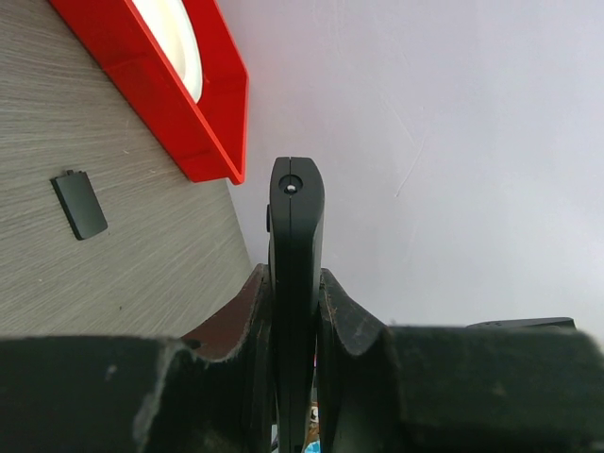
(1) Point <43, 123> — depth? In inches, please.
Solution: 12.1 inches or so.
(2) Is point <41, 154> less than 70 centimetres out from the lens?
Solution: Yes.
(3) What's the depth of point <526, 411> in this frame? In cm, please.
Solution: Looks like 3.0 centimetres.
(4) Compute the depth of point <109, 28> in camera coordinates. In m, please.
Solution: I'd say 0.352 metres.
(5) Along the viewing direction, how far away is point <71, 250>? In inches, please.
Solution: Its depth is about 12.1 inches.
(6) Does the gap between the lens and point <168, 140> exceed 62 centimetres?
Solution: No.
